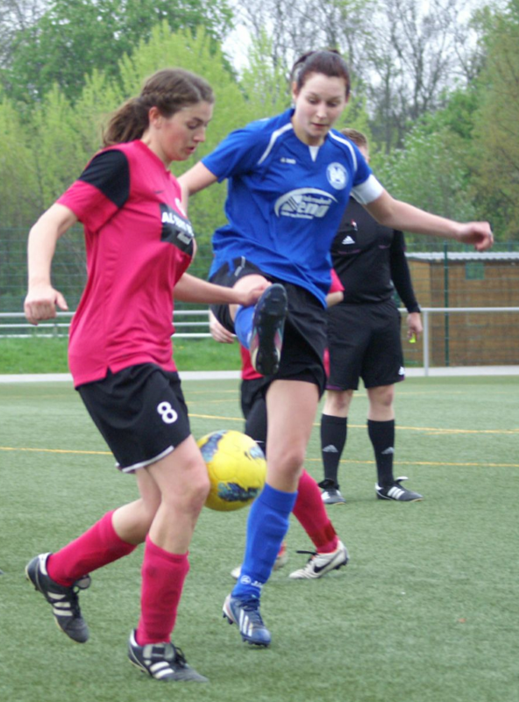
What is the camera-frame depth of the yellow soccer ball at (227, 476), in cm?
726.6
